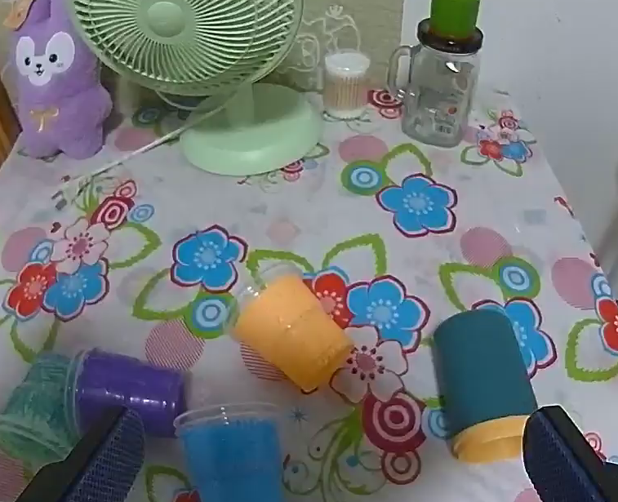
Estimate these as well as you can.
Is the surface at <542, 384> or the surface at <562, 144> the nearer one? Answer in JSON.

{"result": "surface at <542, 384>"}

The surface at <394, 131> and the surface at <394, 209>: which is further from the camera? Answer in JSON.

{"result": "surface at <394, 131>"}

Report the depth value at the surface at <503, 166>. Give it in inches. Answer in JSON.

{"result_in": 21.8}

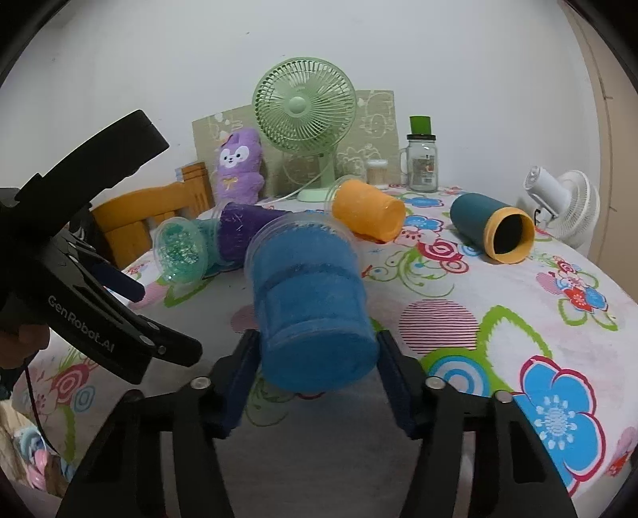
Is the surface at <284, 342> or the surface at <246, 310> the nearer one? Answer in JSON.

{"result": "surface at <284, 342>"}

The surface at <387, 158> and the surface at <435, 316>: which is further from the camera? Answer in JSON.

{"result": "surface at <387, 158>"}

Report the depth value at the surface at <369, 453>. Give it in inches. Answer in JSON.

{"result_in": 3.3}

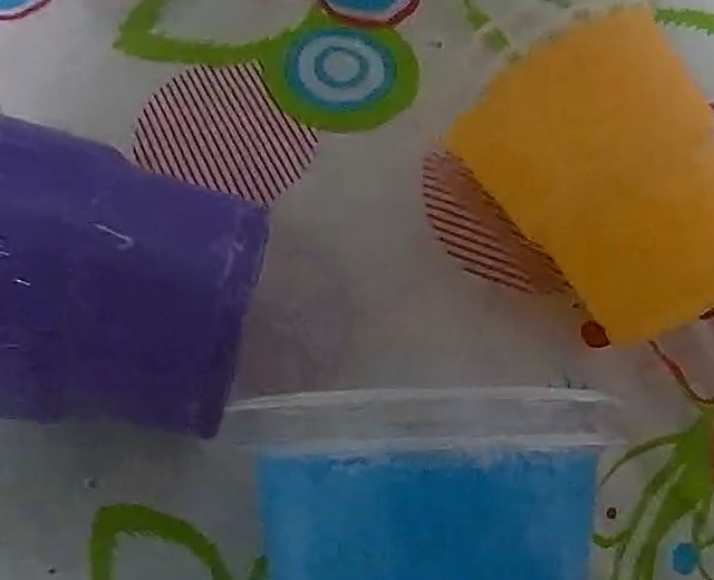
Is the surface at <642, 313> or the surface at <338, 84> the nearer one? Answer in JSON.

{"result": "surface at <642, 313>"}

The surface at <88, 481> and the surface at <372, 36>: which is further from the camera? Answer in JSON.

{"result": "surface at <372, 36>"}

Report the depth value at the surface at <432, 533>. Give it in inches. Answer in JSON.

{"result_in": 4.0}

